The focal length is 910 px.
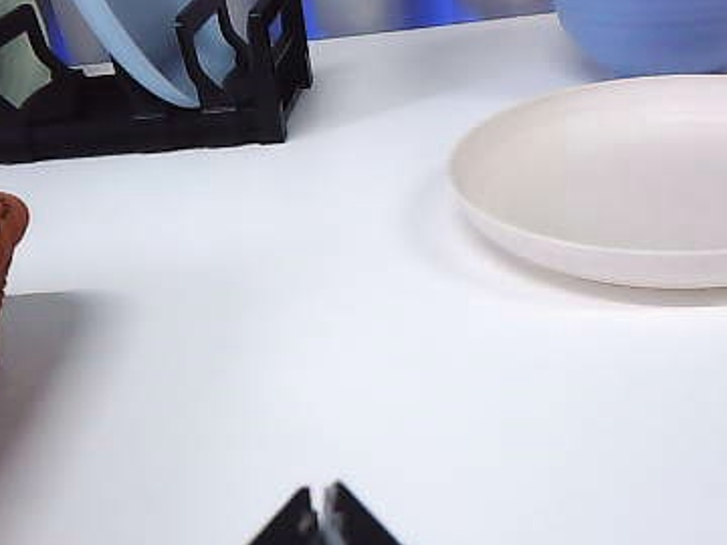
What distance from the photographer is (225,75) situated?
0.631 meters

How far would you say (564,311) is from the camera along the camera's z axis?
36.8cm

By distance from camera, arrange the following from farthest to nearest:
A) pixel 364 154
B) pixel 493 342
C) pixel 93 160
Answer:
pixel 93 160, pixel 364 154, pixel 493 342

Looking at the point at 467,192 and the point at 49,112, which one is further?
the point at 49,112

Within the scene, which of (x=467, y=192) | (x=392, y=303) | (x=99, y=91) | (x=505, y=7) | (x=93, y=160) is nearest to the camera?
(x=392, y=303)

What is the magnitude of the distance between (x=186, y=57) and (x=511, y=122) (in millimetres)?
213

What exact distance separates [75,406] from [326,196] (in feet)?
0.653

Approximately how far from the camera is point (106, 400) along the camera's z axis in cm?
35.2

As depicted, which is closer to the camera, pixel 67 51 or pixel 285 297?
pixel 285 297

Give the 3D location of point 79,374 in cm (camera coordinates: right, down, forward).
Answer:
(-11.8, 4.2, 37.2)

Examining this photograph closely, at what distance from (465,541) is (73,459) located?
14.7cm

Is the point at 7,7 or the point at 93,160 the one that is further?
the point at 7,7

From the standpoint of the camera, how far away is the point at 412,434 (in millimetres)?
312

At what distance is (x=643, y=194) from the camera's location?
17.33 inches

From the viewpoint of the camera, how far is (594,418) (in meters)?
0.309

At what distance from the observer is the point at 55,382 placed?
368mm

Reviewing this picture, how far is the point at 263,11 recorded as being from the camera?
560 millimetres

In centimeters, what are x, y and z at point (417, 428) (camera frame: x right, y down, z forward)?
(1.9, 5.5, 31.4)

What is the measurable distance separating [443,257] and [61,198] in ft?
0.831

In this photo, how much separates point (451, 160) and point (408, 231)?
0.130 ft

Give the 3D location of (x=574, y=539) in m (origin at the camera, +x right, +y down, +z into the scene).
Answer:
(0.061, 0.077, 0.262)

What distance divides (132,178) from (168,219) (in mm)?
75

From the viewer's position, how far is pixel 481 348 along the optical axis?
0.354m
